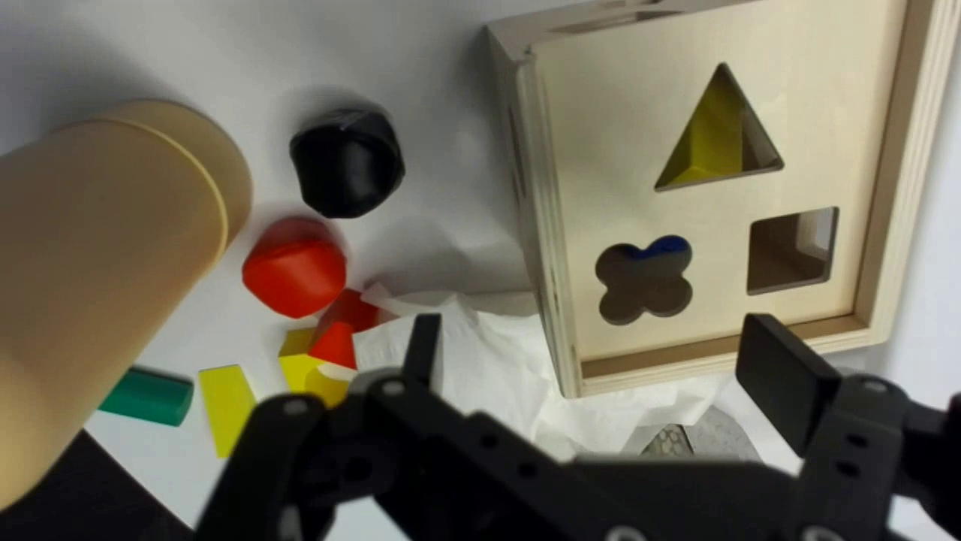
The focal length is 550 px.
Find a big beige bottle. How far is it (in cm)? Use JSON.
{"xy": [112, 249], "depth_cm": 19.9}
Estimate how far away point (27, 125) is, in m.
0.298
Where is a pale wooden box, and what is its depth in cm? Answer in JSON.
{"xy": [706, 215], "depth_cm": 21.3}
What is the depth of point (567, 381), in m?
0.235
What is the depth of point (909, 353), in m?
0.405
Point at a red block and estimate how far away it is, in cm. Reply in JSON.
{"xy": [295, 270], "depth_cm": 30.3}
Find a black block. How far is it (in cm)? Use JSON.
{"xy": [347, 162], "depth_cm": 27.1}
